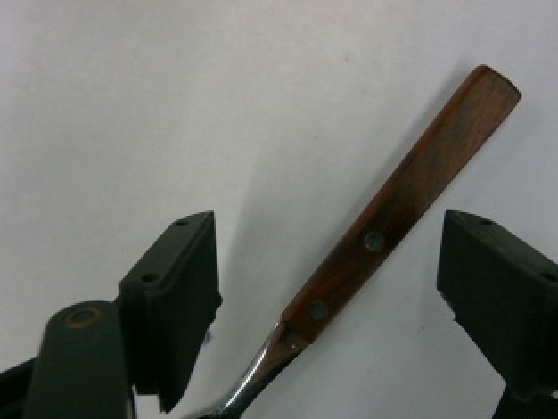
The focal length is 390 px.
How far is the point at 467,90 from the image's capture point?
0.361ft

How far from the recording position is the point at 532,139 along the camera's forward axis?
118 mm

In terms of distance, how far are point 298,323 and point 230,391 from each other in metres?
0.035

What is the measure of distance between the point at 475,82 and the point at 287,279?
0.082 meters

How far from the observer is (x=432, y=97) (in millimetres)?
118

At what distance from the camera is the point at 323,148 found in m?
0.121

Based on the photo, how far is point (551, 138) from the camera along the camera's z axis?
11.8 centimetres

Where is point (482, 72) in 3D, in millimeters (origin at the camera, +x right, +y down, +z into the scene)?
(60, -40, 110)

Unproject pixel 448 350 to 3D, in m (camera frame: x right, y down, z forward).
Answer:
(0.056, 0.047, 0.125)

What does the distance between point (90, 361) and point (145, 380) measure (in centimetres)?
1.6

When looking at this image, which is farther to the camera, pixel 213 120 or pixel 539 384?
pixel 213 120

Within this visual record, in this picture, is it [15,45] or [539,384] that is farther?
[15,45]

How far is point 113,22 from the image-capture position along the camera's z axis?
12.0 centimetres

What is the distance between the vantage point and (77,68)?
12.2 cm

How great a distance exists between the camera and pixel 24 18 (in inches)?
4.78
